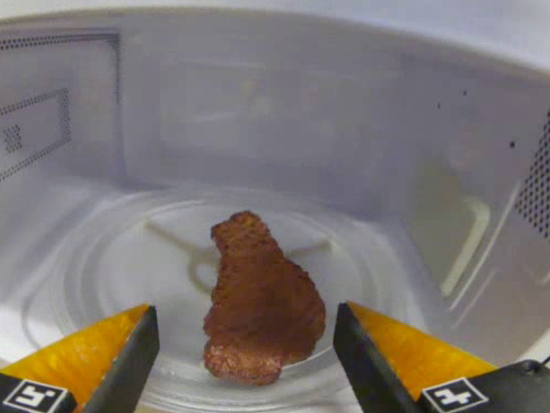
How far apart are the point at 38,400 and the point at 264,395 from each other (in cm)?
11.3

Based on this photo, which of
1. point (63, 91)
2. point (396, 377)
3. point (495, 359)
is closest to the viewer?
point (396, 377)

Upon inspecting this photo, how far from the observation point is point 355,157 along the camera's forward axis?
32.3 cm

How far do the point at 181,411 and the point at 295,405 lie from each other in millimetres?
53

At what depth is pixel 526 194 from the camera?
13.5 cm

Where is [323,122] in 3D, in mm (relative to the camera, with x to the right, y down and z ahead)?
(45, -85, 306)

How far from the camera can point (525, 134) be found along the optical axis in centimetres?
13.7

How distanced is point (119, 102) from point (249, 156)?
5.47 inches

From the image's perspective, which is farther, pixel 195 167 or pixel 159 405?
pixel 195 167

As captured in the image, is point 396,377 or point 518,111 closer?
point 396,377

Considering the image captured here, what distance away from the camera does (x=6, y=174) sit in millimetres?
177

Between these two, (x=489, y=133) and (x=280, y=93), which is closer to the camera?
(x=489, y=133)

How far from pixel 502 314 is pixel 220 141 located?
10.91 inches

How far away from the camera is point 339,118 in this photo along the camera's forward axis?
303mm

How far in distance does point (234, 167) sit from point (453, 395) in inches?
11.65

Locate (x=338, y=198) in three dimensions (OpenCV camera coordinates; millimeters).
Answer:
(64, -9, 346)

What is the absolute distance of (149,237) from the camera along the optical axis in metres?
0.244

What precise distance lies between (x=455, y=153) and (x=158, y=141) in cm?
25.9

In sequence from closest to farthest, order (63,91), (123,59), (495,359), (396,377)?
(396,377)
(495,359)
(63,91)
(123,59)

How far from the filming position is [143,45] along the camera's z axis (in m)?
0.264

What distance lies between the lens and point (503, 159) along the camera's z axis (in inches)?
6.11

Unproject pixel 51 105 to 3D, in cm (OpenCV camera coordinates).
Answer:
(-16.7, -8.3, 21.3)

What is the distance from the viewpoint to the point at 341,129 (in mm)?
309
